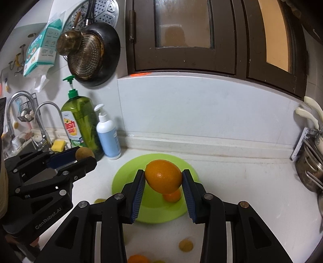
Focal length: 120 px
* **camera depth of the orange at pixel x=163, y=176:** 4 inches.
